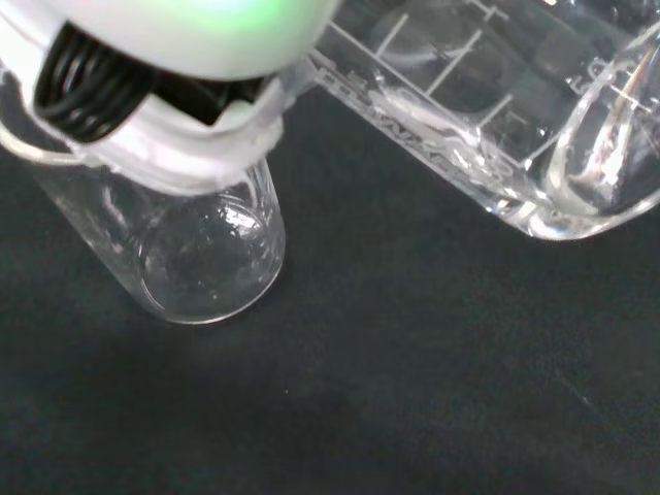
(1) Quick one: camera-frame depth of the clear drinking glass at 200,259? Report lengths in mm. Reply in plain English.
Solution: About 205 millimeters from the camera.
